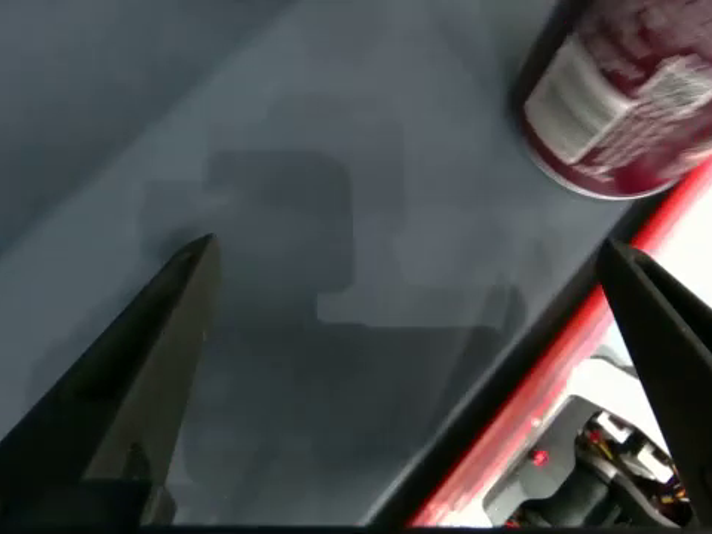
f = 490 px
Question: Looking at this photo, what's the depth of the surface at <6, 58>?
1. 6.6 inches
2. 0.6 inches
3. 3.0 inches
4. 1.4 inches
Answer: 1. 6.6 inches

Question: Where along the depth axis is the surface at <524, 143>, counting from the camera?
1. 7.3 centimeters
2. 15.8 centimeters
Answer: 2. 15.8 centimeters

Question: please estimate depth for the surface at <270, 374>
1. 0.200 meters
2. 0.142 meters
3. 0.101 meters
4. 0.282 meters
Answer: 2. 0.142 meters

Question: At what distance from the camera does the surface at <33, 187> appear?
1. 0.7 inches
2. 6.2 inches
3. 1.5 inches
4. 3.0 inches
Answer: 2. 6.2 inches

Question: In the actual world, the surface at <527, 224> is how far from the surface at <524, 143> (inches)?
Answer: 1.1 inches

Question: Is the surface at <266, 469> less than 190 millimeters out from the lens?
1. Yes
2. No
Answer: 1. Yes

